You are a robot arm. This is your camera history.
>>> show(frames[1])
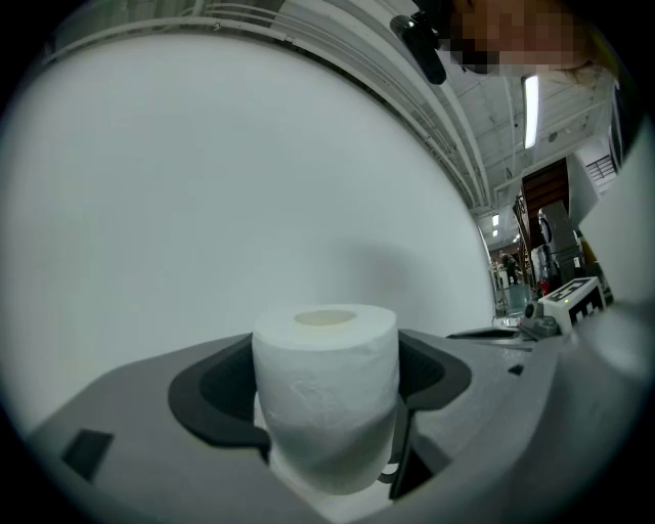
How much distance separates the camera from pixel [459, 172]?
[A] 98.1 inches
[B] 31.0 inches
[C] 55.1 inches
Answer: [C]
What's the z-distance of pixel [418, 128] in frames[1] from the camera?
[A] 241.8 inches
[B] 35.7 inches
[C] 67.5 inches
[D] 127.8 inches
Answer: [B]
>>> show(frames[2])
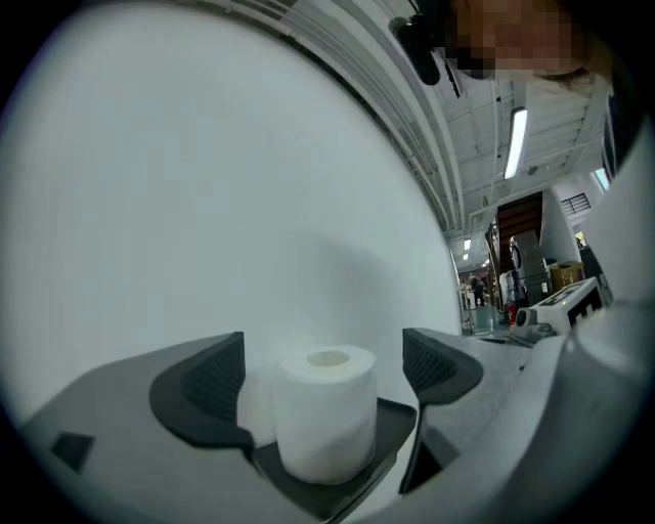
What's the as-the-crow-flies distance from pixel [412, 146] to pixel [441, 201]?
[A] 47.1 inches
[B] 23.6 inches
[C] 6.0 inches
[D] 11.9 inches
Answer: [A]
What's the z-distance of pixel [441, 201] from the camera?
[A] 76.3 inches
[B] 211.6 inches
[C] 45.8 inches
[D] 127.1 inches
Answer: [A]
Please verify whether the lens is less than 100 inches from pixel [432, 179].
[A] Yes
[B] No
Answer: [A]
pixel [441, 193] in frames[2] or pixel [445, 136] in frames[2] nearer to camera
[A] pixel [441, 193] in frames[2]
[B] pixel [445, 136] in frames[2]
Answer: [B]
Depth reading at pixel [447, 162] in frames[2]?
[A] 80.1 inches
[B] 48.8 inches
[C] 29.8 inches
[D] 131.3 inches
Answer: [B]
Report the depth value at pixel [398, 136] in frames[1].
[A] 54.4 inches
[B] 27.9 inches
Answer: [B]
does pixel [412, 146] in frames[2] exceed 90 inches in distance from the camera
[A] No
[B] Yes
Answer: [A]
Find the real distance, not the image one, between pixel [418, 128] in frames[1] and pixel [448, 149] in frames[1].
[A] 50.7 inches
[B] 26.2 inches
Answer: [B]
